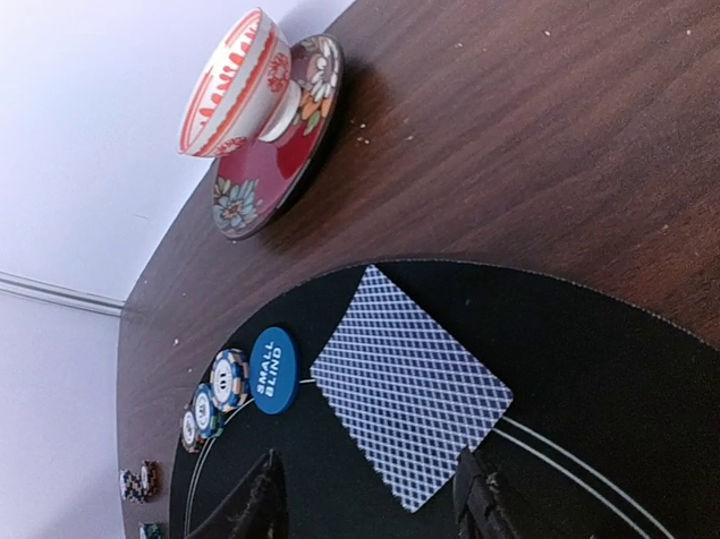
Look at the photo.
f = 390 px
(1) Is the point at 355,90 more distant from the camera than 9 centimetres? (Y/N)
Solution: Y
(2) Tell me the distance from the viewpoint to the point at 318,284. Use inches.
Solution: It's 7.6 inches away.
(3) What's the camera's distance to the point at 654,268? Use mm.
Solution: 88 millimetres.
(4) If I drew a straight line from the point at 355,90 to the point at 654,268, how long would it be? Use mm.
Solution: Estimated: 192 millimetres.
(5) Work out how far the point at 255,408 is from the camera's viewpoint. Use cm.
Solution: Roughly 21.3 centimetres.
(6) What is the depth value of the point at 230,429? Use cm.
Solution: That's 23.1 centimetres.
